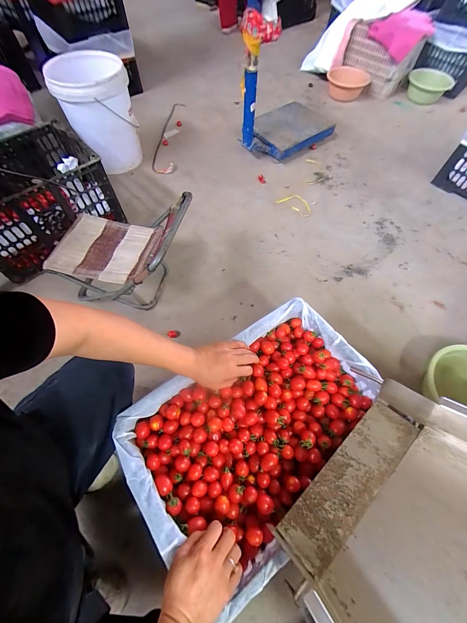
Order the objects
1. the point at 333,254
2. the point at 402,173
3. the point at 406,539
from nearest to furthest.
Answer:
the point at 406,539, the point at 333,254, the point at 402,173

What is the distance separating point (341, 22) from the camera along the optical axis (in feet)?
5.299

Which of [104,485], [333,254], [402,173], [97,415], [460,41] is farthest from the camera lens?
[460,41]

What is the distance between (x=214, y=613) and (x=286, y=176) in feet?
4.709

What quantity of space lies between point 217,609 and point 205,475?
0.169 meters

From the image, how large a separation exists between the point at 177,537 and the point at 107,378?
0.947ft

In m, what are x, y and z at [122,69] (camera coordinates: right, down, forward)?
(-0.426, -0.928, 1.010)

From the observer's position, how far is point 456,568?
34.2 centimetres

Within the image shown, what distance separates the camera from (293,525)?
0.411 meters

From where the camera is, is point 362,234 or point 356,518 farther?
point 362,234

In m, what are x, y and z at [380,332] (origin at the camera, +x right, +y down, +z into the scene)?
(0.503, 0.072, 0.899)

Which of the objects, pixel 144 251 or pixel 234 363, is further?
pixel 144 251

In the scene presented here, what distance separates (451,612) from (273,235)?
1049mm

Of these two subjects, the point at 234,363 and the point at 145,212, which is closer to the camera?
the point at 234,363

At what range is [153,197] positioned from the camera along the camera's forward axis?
1.211 m

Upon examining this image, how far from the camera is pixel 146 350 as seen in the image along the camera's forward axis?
437 mm

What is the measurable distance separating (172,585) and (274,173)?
1431mm

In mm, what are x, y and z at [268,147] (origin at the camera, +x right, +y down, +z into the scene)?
(174, -803, 1289)

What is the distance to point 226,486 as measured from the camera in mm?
494

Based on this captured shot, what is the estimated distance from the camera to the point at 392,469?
43.2 cm

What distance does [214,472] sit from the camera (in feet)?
1.633

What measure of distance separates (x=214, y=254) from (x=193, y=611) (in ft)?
3.115

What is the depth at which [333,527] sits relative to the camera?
399mm
